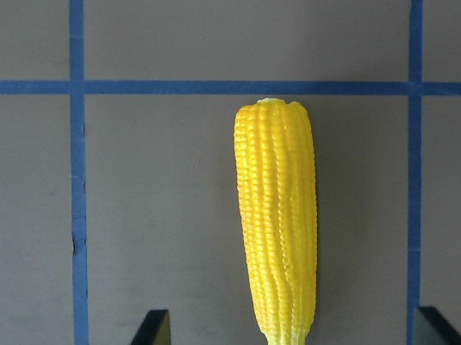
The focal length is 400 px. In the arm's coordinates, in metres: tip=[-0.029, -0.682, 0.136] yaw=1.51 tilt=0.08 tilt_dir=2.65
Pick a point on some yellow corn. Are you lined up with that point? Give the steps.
Yellow corn: at (273, 138)
Where the gripper would land: (273, 263)
Gap right in the picture ≈ 0.000 m
Gap up in the picture ≈ 0.077 m
Picture right, in the arm's axes = (cos(yaw), sin(yaw)) = (cos(1.51), sin(1.51)) = (0.061, 0.998)
Picture up, in the arm's axes = (-sin(yaw), cos(yaw)) = (-0.998, 0.061)
Move = gap right × picture right + gap up × picture up = 0.000 × (0.061, 0.998) + 0.077 × (-0.998, 0.061) = (-0.077, 0.005) m
Target = tip + move = (-0.029, -0.682) + (-0.077, 0.005) = (-0.106, -0.677) m
Distance to move = √((-0.077)² + 0.005²) = 0.077 m
Lined up (within 0.02 m)? 0.077 ≥ 0.02, so no
